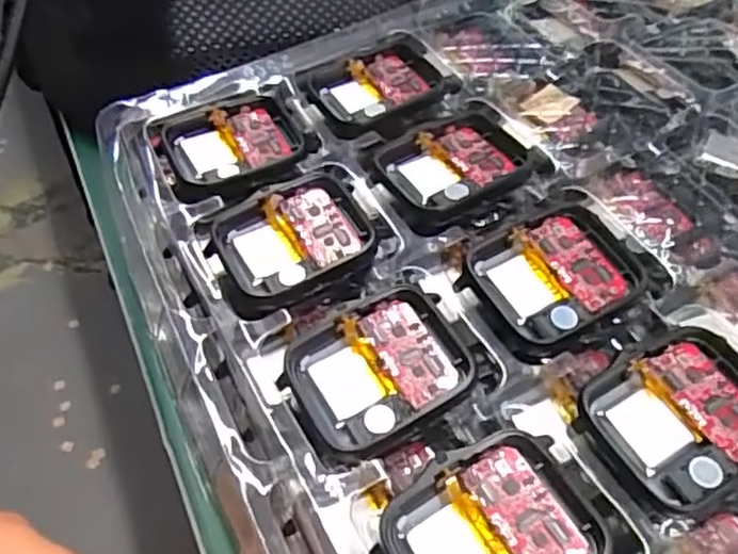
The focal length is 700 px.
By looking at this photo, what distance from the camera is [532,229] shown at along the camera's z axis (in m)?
0.204

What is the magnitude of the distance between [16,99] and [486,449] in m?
1.430

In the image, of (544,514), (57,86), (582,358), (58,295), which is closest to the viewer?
(544,514)

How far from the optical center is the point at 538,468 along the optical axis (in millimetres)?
163

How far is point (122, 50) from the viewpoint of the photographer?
1.167 ft

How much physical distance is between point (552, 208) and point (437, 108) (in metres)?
0.061

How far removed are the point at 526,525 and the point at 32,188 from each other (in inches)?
55.37

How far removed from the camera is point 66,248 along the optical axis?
1271mm

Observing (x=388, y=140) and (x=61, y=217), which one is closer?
(x=388, y=140)

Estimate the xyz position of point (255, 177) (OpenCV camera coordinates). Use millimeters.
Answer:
(-37, -32, 228)

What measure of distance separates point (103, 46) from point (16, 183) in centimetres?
114.5

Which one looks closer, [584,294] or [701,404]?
[701,404]

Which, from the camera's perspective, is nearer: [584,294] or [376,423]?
[376,423]

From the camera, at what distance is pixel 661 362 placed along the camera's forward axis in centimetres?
17.8

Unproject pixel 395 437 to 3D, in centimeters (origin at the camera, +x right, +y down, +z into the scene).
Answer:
(0.6, 3.9, 16.9)

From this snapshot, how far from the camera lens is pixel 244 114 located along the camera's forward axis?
248 millimetres

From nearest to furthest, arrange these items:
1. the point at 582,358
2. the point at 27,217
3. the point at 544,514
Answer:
the point at 544,514 < the point at 582,358 < the point at 27,217

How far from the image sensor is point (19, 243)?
1282 mm

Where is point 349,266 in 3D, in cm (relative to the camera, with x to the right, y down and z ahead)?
(-0.6, -0.3, 20.0)

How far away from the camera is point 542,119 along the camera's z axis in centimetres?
25.1

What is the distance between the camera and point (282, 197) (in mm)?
218

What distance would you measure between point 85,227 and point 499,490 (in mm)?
1267
